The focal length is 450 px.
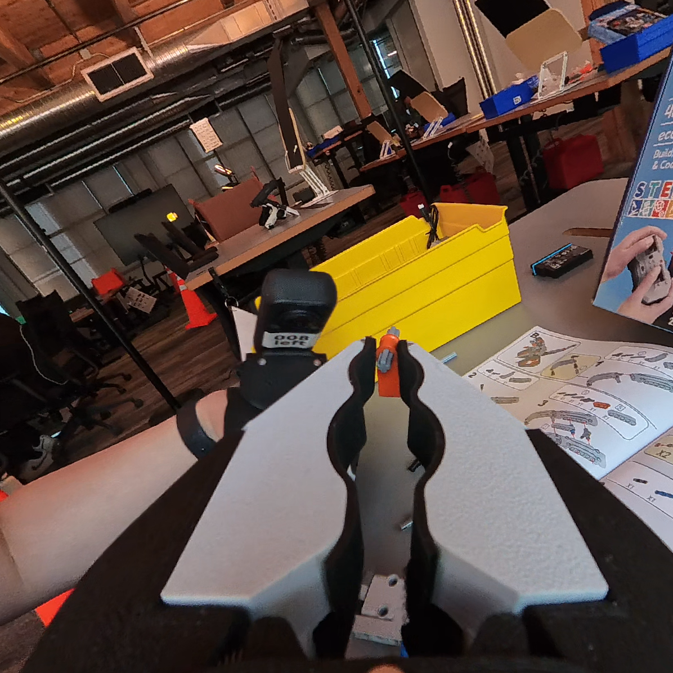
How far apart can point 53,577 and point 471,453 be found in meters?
0.436

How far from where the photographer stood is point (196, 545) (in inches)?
2.82

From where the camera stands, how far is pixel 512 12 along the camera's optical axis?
216.2cm

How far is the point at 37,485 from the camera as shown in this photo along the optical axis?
1.367ft

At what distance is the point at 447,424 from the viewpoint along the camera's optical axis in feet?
0.303

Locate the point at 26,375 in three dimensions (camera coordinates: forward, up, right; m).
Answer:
(3.242, -0.291, -1.979)

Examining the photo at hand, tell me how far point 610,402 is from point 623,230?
0.449ft

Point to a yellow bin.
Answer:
(414, 272)

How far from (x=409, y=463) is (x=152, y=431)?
0.225 m

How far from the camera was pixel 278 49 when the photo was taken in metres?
2.020

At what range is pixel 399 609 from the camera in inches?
8.65

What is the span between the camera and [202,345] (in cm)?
452.9

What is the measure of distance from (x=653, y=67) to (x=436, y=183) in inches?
86.35

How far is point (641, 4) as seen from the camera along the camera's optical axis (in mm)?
2699

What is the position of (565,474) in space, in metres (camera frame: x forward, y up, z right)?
(0.077, -0.026, 0.043)

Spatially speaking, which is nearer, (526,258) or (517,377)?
(517,377)
